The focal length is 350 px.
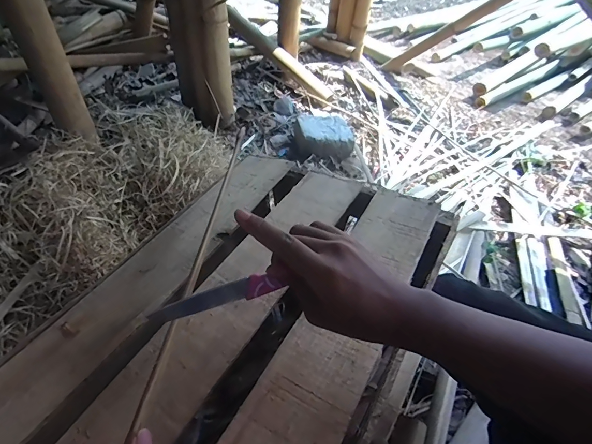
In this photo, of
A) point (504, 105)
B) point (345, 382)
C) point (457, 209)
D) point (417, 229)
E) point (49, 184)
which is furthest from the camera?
point (504, 105)

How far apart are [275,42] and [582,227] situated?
4.677 feet

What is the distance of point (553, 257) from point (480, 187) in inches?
12.18

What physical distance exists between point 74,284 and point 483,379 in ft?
2.60

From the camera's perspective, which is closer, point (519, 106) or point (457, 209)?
point (457, 209)

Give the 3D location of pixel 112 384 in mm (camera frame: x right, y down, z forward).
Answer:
(-185, 164, 339)

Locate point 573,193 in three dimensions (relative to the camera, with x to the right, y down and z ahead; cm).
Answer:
(98.2, -10.2, 137.1)

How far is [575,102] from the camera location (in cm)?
186.4

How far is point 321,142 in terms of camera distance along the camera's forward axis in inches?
51.30

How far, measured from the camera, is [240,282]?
1.046ft

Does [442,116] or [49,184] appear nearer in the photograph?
[49,184]

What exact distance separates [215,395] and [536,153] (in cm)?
150.6

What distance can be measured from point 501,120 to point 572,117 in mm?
326

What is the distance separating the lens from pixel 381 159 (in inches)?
55.84

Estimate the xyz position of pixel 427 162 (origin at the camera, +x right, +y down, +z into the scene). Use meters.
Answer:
(0.496, -0.227, 1.414)

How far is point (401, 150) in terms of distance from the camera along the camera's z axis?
4.821ft

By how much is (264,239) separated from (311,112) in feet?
4.62

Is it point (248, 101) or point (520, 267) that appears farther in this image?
point (248, 101)

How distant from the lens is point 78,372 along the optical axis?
13.73 inches

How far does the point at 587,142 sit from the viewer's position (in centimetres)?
163.5

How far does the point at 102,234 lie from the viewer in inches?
32.55

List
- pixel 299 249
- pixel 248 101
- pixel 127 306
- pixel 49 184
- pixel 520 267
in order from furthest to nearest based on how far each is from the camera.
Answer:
pixel 248 101, pixel 520 267, pixel 49 184, pixel 127 306, pixel 299 249

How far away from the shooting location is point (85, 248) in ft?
2.54
